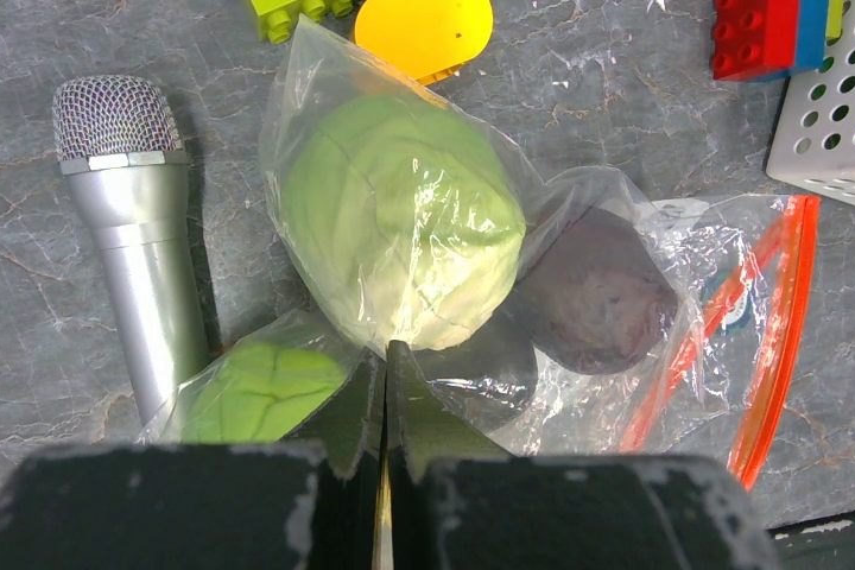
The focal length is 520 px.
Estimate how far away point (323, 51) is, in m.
0.182
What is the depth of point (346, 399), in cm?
9.9
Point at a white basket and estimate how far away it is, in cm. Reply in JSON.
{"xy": [828, 159], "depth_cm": 26.6}
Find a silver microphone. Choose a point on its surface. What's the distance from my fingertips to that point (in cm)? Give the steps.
Where the fingertips would meet: pixel (387, 351), depth ~ 14.9 cm
Silver microphone: pixel (121, 154), depth ~ 18.4 cm
Ahead = object depth - fingertip depth = 18.4 - 14.9 = 3.5 cm
Right of the fingertips ~ -9.6 cm
Down from the fingertips ~ -6.6 cm
Total distance = sqrt(ahead**2 + right**2 + down**2) = sqrt(3.5**2 + (-9.6)**2 + (-6.6)**2) = 12.2 cm
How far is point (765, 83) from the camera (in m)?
0.298
